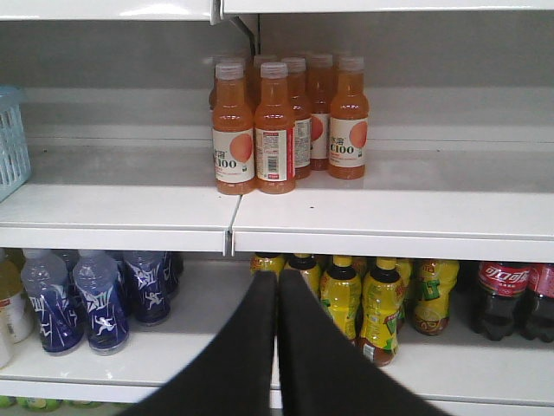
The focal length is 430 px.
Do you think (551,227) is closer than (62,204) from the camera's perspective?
Yes

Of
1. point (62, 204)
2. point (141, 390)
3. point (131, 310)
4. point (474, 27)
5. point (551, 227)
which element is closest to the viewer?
point (551, 227)

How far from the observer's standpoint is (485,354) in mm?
752

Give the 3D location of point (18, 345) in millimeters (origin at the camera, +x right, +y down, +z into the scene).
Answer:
(-467, 275, 784)

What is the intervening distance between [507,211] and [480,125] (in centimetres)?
27.7

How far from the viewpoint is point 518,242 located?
54.7cm

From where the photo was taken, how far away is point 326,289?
0.70 meters

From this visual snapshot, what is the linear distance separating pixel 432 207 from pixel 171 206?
38.5 centimetres

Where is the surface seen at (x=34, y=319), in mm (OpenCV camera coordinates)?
(-461, 239, 825)

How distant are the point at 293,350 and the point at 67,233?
588 mm

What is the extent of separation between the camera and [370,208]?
0.63 m

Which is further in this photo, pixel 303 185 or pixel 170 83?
pixel 170 83

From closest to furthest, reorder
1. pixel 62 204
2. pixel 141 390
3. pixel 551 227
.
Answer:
pixel 551 227 < pixel 62 204 < pixel 141 390

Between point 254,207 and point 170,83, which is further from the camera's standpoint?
point 170,83

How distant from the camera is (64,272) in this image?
0.73 m

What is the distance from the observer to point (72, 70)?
847 millimetres

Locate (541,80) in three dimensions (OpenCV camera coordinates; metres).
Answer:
(0.486, -0.209, 0.789)

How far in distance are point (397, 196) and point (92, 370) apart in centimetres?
58.9

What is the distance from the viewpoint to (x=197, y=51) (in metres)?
0.82

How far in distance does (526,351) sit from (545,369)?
0.04 meters

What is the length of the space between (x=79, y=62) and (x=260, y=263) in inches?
20.73

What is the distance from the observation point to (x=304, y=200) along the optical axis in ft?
2.15

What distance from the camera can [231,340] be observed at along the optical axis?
0.264 ft
